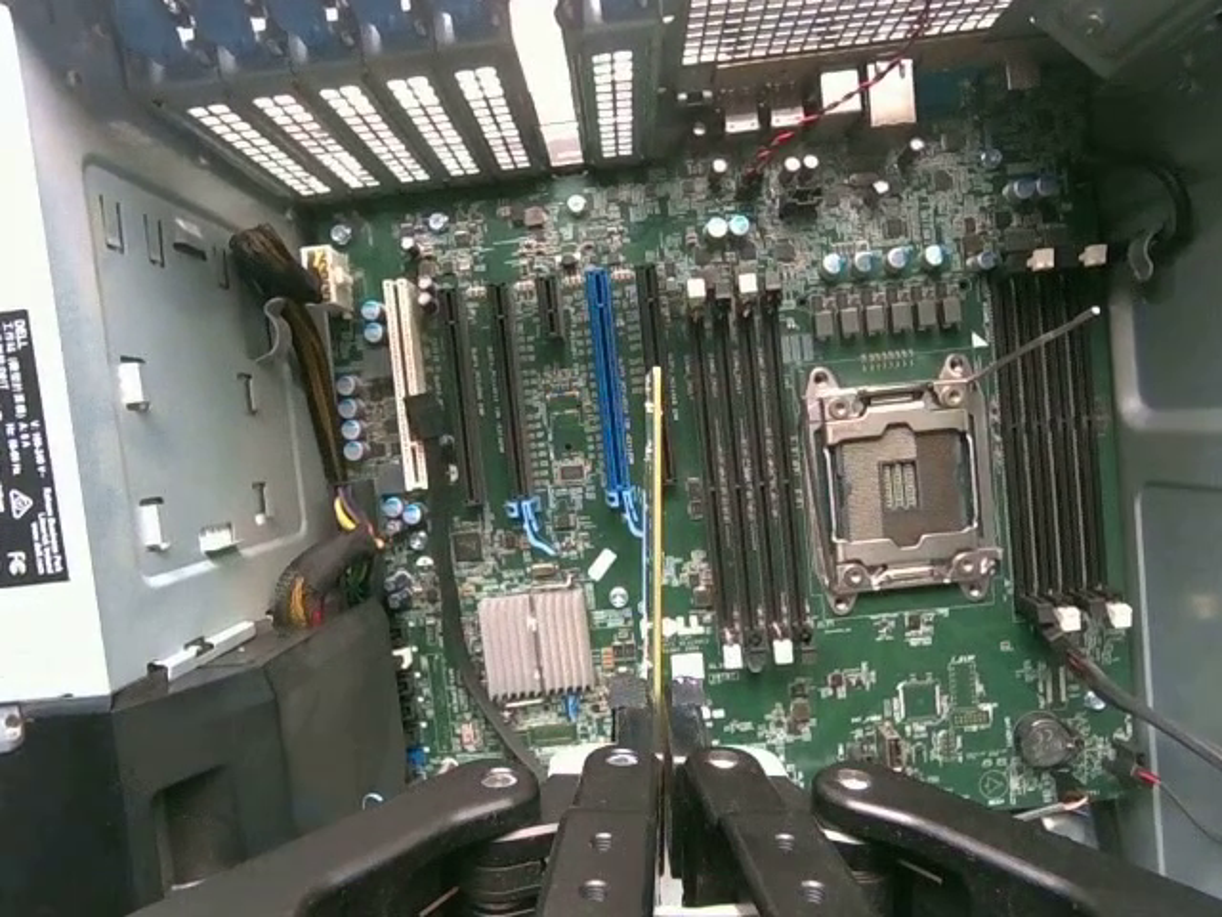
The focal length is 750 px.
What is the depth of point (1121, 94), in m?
0.286
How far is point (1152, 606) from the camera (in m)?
0.301
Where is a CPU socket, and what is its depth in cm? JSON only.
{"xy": [902, 514], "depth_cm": 31.0}
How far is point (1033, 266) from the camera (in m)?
0.290
